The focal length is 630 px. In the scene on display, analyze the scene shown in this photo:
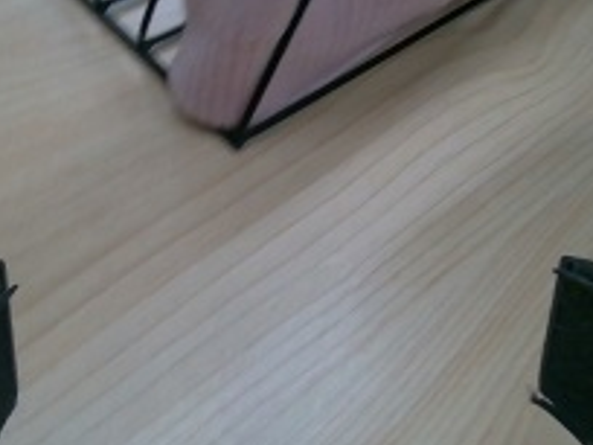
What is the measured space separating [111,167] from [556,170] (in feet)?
0.533

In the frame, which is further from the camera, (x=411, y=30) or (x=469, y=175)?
(x=411, y=30)

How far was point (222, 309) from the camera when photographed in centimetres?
19.5

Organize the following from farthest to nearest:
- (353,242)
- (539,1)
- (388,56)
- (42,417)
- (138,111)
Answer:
(539,1)
(388,56)
(138,111)
(353,242)
(42,417)

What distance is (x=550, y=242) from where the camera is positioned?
0.746ft

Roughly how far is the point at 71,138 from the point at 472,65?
0.166 meters

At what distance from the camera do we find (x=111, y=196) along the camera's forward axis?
213 millimetres

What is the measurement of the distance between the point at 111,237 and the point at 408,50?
14.9 centimetres

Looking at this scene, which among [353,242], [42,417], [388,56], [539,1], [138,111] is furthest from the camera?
[539,1]

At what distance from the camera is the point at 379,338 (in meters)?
0.197

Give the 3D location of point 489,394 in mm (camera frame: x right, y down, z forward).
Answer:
(56, 51, 192)

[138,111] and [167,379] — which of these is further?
[138,111]

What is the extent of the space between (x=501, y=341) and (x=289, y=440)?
74 millimetres

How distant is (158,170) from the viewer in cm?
22.2

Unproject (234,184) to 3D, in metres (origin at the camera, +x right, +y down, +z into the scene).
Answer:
(-0.023, -0.013, 0.223)

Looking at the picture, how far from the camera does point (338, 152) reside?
0.238m

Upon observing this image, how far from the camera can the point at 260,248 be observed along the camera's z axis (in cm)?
21.0

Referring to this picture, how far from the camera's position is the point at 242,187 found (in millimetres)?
223

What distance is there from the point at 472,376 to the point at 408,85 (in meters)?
0.122

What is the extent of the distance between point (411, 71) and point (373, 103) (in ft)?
0.086

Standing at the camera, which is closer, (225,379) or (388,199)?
(225,379)

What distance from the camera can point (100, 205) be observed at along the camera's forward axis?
0.690ft

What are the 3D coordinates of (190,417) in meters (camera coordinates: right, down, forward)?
(-0.030, 0.055, 0.174)
